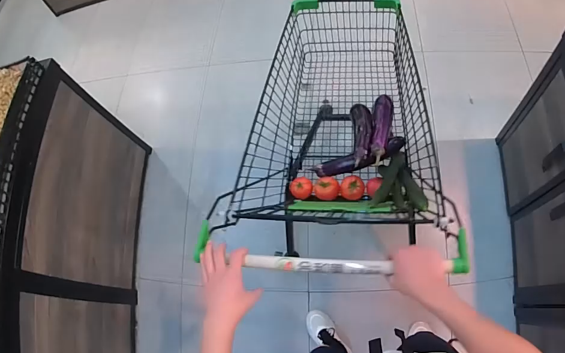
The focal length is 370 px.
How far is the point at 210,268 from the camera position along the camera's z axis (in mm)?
656

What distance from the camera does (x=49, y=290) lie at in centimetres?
110.0

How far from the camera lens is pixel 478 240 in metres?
1.386

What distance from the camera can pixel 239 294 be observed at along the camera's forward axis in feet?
1.984

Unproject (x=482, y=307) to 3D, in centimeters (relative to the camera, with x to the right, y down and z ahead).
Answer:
(80.8, 58.1, 132.2)

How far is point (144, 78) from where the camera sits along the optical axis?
82.81 inches

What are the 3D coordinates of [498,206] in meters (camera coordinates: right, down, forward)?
(0.907, 0.151, 1.376)

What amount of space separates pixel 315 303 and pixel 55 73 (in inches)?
53.69

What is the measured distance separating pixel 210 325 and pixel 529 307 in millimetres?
1167

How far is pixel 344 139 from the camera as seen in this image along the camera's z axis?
124.6 centimetres

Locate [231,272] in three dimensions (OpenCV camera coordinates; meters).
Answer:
(-0.092, 0.169, 0.637)

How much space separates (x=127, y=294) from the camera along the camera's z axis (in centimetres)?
154.6

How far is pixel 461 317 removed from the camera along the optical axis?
0.510 metres

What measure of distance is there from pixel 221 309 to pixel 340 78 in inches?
36.91

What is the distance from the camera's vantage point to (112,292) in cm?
143.0
